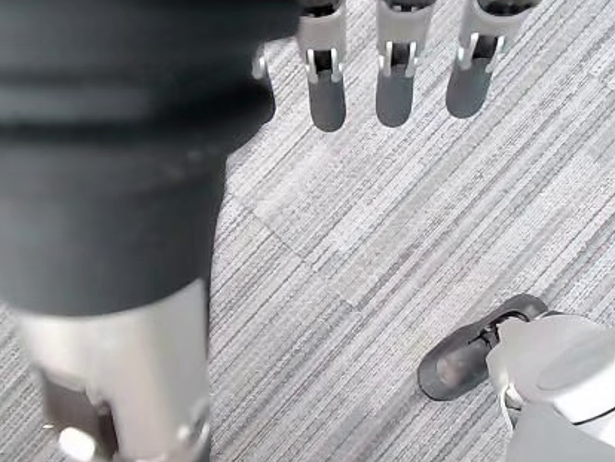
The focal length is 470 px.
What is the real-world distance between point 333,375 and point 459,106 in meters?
0.497

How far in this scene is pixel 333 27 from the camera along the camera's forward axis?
143 mm

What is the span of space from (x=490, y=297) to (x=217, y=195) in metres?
0.606

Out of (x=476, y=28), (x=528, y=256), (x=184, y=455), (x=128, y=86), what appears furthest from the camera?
(x=528, y=256)

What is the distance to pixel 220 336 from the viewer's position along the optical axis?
0.638 metres

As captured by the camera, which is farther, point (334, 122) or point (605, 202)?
point (605, 202)

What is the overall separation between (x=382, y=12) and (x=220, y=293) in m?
0.539

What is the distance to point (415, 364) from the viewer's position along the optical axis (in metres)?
0.612

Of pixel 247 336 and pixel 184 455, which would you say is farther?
pixel 247 336

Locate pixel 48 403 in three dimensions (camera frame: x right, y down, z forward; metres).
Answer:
(-0.047, 0.031, 0.084)

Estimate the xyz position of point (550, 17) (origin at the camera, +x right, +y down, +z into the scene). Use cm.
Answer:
(33.5, -29.5, 66.5)

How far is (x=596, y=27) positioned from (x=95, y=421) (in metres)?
0.783

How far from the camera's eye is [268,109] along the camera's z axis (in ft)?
0.242

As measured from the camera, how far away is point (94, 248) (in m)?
0.066

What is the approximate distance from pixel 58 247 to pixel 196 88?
0.095ft

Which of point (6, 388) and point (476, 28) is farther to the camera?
point (6, 388)

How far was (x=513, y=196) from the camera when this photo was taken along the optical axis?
2.073ft

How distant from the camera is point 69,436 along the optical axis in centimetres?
8.5

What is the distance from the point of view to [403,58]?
169 mm

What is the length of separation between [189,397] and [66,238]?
0.042 meters

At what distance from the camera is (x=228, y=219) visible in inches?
25.87

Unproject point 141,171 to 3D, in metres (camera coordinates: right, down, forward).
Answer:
(-0.022, -0.008, 0.062)

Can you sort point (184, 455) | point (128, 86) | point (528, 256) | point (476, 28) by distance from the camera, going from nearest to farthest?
1. point (128, 86)
2. point (184, 455)
3. point (476, 28)
4. point (528, 256)
